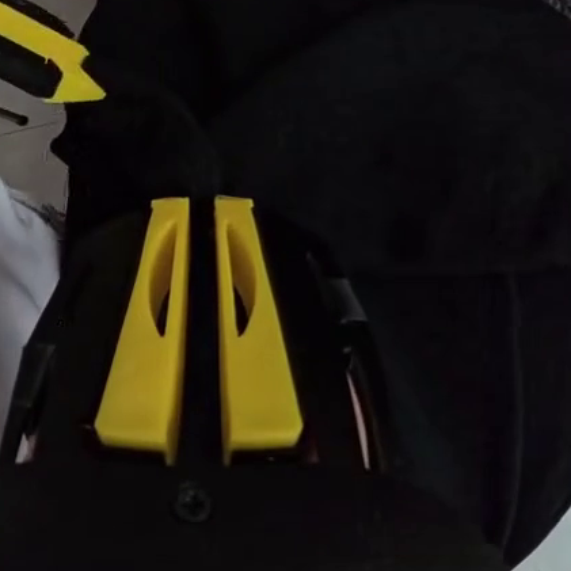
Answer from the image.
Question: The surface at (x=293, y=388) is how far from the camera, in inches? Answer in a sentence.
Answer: It's roughly 2.9 inches from the lens.

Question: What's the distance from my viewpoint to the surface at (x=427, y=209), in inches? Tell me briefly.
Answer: Roughly 7.9 inches from the viewpoint.

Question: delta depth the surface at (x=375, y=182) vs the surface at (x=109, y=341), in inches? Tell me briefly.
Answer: 5.0 inches behind.

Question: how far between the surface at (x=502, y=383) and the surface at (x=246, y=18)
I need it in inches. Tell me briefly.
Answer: Somewhere around 10.5 inches.

